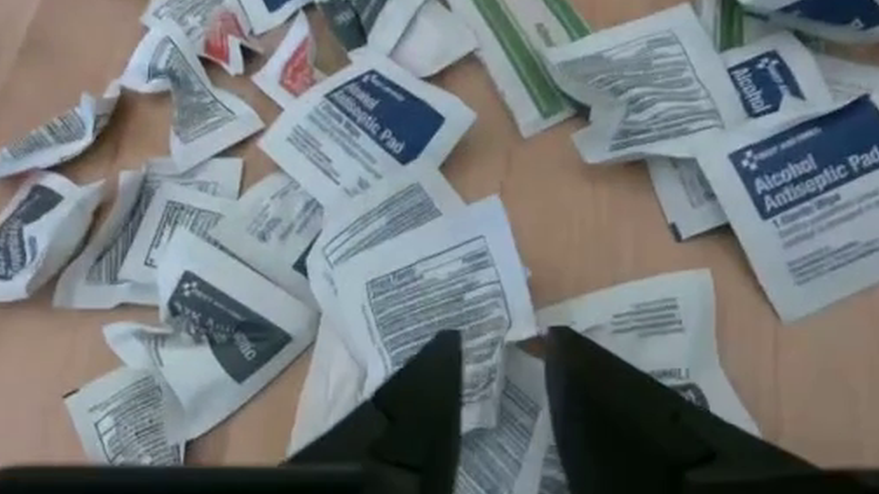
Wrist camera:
relative to the white printed packet located at (372, 121), is the small white packet located at (218, 119) left or right in the picture?
Answer: left
would the gripper's fingertips end up beyond the white printed packet located at (372, 121) after going 110mm forward?
Answer: Yes
Is advancing the gripper 150mm too little to take its fingertips up to the small white packet located at (218, 119)?
Answer: No
